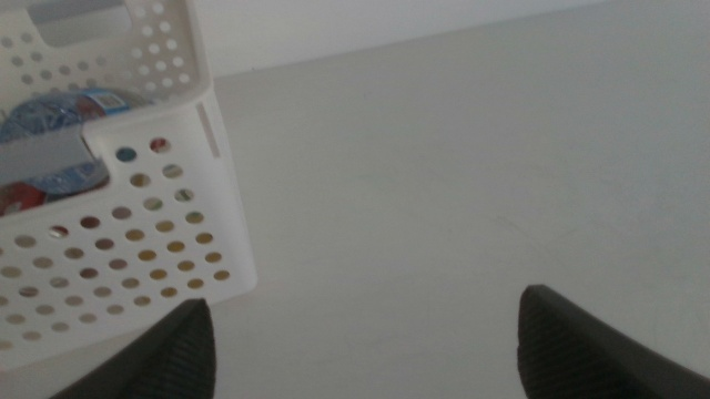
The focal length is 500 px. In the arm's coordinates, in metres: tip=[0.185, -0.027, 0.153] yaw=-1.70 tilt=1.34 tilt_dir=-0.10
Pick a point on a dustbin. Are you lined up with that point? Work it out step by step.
Dustbin: pixel (166, 222)
Spot straight below the gripper: below the image
Error right in the image ~ -0.105 m
Error up in the image ~ 0.122 m
Image right, in the arm's axes = (cos(yaw), sin(yaw)) = (cos(-1.70), sin(-1.70)) = (-0.129, -0.992)
Image up, in the arm's axes = (-sin(yaw), cos(yaw)) = (0.992, -0.129)
Move = error right * image right + error up * image up = -0.105 * (-0.129, -0.992) + 0.122 * (0.992, -0.129) = (0.135, 0.088) m
Goal = tip + move = (0.185, -0.027) + (0.135, 0.088) = (0.320, 0.061) m
Distance to move = sqrt(0.135**2 + 0.088**2) = 0.161 m
Lined up (within 0.02 m)? 0.161 >= 0.02, so no
